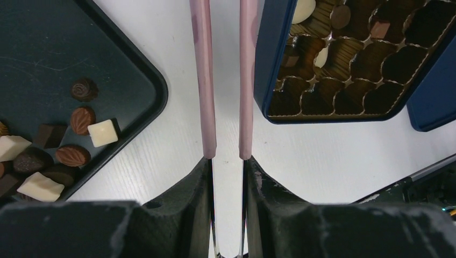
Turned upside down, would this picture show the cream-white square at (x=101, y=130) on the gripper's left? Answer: no
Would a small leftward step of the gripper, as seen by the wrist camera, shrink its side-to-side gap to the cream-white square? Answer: yes
